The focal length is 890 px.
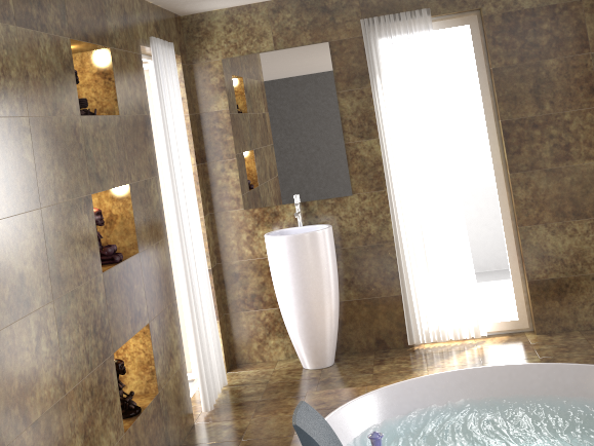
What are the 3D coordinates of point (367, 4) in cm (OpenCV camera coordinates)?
(50, -150, 605)

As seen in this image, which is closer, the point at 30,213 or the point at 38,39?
the point at 30,213

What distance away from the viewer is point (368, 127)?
6.16m

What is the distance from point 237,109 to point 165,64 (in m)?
0.92

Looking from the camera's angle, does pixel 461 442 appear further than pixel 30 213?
Yes

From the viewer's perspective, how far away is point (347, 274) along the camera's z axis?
6306mm

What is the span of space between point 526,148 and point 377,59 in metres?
1.15

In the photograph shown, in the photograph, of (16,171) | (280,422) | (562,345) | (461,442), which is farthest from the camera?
(562,345)

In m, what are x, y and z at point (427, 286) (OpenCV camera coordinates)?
(0.87, 0.40, 6.21)

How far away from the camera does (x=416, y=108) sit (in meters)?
6.09

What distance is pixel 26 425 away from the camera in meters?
3.10

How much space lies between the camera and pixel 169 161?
5.26 m

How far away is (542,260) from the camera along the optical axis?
6.15 meters

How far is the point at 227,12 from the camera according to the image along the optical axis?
616cm

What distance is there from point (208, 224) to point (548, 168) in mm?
2322

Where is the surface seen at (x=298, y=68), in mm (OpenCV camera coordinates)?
(12, -1078, 6152)

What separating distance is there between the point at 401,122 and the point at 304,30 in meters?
0.93

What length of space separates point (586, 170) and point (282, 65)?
213 cm

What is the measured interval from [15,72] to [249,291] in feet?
11.0

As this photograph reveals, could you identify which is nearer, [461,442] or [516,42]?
[461,442]

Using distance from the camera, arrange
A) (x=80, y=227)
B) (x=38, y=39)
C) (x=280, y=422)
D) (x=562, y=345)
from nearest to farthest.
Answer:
(x=38, y=39) < (x=80, y=227) < (x=280, y=422) < (x=562, y=345)

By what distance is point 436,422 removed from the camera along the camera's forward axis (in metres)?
4.56

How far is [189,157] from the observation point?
5735mm
